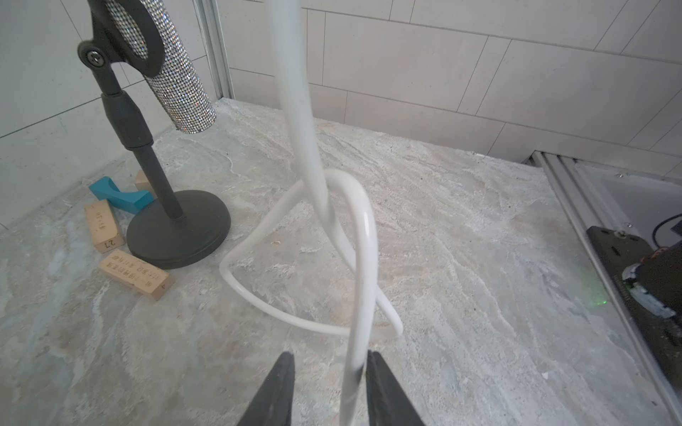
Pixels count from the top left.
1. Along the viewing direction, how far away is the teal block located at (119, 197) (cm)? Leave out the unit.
29.8
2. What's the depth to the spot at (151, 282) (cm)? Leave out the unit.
23.9
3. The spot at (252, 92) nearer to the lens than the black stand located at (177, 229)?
No
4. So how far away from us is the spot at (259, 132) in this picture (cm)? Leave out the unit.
47.2
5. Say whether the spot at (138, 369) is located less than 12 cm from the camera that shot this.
No
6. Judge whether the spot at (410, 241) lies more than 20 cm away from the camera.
Yes
